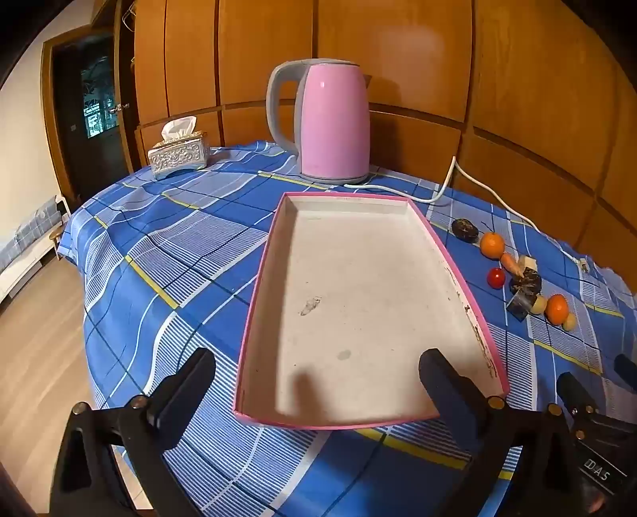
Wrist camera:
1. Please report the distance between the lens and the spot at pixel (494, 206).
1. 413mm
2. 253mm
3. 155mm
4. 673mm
1
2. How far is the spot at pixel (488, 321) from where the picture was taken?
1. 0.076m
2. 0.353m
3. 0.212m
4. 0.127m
3
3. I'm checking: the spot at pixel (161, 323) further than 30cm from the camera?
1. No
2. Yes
1
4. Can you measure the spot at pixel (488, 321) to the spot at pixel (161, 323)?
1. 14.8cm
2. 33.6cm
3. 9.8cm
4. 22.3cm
2
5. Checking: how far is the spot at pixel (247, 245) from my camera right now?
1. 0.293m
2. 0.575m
1
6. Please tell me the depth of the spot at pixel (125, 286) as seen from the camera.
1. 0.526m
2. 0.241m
2
